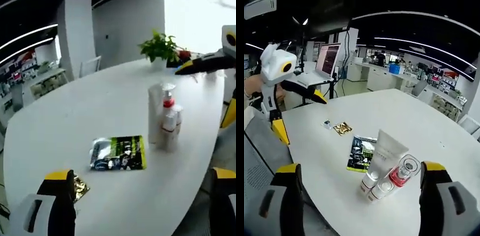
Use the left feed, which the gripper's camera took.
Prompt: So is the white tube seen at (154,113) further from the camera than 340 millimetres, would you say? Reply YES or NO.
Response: NO.

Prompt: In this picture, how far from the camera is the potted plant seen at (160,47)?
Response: 839 millimetres.

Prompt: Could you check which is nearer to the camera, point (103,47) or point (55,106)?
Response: Point (55,106).

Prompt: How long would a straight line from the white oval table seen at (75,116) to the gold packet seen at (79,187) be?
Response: 339 millimetres.

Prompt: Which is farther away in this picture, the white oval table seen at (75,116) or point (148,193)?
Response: The white oval table seen at (75,116).

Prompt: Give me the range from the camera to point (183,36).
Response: 1546 millimetres.

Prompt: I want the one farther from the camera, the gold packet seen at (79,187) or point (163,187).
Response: The gold packet seen at (79,187).

